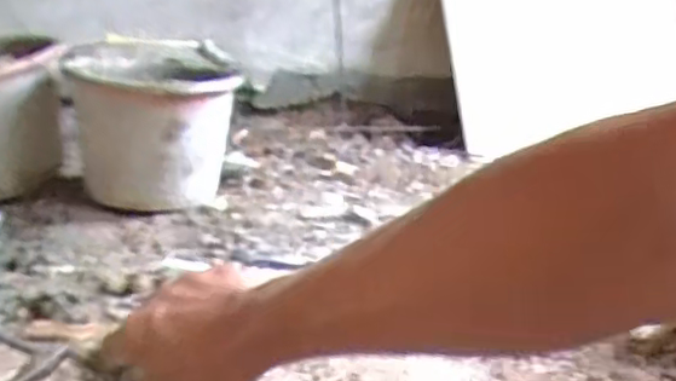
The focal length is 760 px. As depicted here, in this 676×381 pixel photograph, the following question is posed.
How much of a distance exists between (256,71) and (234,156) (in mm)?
495

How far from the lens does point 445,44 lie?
2.262 metres

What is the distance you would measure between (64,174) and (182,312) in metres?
0.966

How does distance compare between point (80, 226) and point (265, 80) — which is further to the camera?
point (265, 80)

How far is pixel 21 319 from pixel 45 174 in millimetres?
480

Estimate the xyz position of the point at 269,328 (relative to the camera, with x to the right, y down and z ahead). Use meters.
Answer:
(-0.033, 0.065, 0.358)

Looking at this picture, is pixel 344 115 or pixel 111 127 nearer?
pixel 111 127

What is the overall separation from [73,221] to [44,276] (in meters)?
0.186

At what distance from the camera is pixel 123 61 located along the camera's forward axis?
1210mm

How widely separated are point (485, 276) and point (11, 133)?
0.989 metres

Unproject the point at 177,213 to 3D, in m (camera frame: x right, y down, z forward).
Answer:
(-0.232, 0.033, 1.100)

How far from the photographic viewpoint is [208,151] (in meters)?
1.100

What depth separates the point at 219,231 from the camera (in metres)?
1.055

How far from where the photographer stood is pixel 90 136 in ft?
3.444

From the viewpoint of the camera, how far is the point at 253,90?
6.041ft

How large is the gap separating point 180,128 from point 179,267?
8.54 inches

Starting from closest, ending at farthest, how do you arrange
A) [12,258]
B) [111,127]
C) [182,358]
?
[182,358]
[12,258]
[111,127]

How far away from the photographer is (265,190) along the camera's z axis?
4.048 ft

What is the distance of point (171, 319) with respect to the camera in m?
0.414

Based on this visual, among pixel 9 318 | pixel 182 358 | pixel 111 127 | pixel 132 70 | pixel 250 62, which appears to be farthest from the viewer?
pixel 250 62

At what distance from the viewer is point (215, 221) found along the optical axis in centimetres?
108.1

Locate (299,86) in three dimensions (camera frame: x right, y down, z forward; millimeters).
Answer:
(-95, -255, 1867)

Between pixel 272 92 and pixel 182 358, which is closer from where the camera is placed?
pixel 182 358
